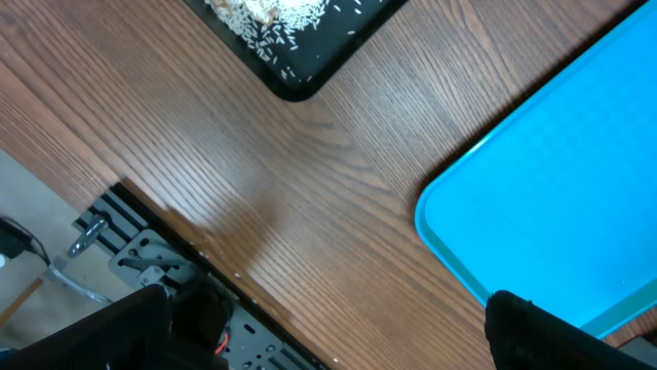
### What's the camera's distance to the black tray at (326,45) in cm?
30.2 centimetres.

### which direction should the robot hand go, and how much, to face the black tray straight on
I need it in cm.
0.3 centimetres to the left / 5.4 centimetres up.

